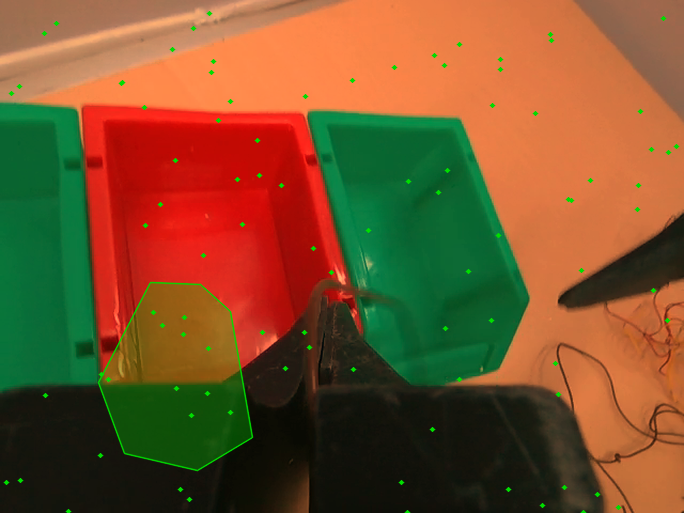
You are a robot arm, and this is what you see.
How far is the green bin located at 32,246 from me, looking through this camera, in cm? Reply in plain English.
The green bin located at 32,246 sits about 24 centimetres away.
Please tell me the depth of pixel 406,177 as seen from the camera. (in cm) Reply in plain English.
About 35 centimetres from the camera.
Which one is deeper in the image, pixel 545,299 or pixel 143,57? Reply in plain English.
My answer is pixel 545,299.
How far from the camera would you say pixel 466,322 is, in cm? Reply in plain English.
Its depth is about 31 centimetres.
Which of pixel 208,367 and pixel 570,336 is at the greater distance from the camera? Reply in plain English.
Pixel 570,336 is deeper.
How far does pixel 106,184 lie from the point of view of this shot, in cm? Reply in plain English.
Close to 20 centimetres.
